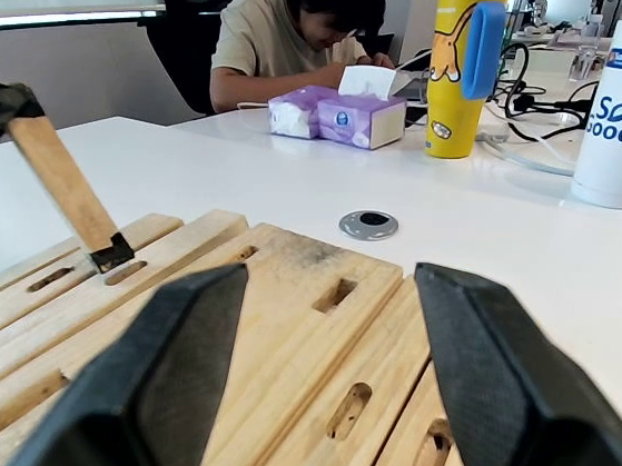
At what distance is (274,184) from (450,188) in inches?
8.49

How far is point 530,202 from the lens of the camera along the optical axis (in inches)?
14.09

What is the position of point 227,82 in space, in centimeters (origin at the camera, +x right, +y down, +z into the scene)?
(-20.1, -36.1, 86.1)

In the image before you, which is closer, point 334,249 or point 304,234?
point 334,249

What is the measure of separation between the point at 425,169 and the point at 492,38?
154mm

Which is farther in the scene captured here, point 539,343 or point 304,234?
point 304,234

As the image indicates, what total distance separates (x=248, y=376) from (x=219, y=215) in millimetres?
187

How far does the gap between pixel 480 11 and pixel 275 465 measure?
471 millimetres

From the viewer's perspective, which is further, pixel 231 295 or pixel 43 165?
pixel 43 165

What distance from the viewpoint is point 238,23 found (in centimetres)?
90.9

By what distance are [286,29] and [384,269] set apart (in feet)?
3.12

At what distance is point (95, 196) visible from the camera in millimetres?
243

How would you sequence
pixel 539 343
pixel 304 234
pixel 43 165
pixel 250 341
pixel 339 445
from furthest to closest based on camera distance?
pixel 304 234
pixel 43 165
pixel 250 341
pixel 339 445
pixel 539 343

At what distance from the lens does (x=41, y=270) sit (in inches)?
10.12

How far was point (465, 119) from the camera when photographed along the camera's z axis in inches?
18.30

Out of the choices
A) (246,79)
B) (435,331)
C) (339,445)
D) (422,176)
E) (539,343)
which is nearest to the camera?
(539,343)

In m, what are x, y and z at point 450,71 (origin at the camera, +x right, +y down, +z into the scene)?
(0.176, -0.203, 0.443)

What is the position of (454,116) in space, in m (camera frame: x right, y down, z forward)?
(0.193, -0.156, 0.465)

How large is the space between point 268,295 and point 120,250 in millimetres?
118

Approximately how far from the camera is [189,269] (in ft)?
0.81

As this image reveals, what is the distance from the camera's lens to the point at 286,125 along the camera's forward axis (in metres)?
0.62

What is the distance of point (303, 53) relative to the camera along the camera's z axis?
1024mm

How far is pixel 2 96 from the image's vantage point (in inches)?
8.54
